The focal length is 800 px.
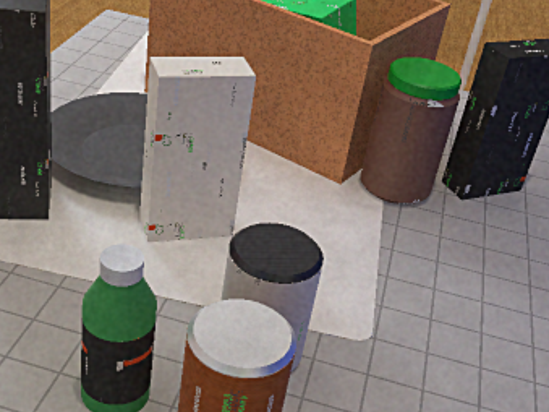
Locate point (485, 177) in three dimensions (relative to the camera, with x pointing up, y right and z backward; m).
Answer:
(0.032, 0.241, -0.924)

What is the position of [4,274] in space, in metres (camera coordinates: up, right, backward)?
(-0.062, -0.242, -0.706)

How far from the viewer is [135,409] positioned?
0.597 metres

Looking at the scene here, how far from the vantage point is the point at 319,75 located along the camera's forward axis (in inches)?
34.40

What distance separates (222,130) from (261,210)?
14.6 centimetres

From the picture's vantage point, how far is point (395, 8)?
1.004 meters

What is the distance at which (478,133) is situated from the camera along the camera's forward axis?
888 millimetres

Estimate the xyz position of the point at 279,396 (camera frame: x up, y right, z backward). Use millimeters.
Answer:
(-127, 3, -534)

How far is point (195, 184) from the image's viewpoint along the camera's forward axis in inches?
29.61

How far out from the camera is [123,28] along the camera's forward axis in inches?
47.38

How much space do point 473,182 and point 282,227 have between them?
1.183ft

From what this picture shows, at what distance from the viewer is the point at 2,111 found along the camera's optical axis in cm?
70.5

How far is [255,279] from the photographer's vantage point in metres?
0.590

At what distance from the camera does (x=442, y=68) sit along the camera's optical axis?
2.830ft
